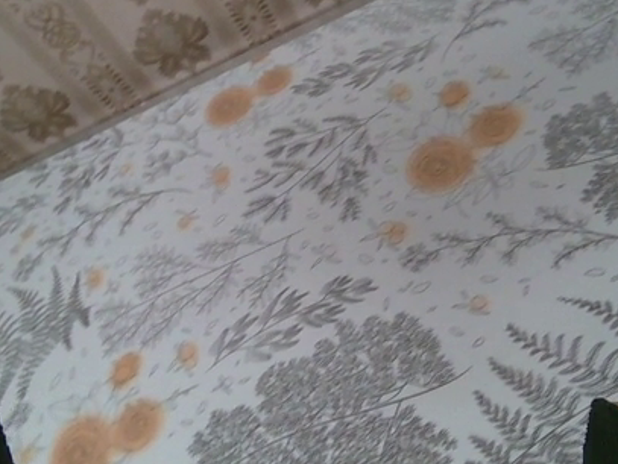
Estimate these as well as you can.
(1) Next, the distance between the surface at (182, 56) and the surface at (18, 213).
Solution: roughly 193 mm
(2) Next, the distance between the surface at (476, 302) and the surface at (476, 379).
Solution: roughly 41 mm
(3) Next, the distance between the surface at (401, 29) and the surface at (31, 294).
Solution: roughly 341 mm
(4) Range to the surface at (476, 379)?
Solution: The surface at (476, 379) sits about 298 mm away.
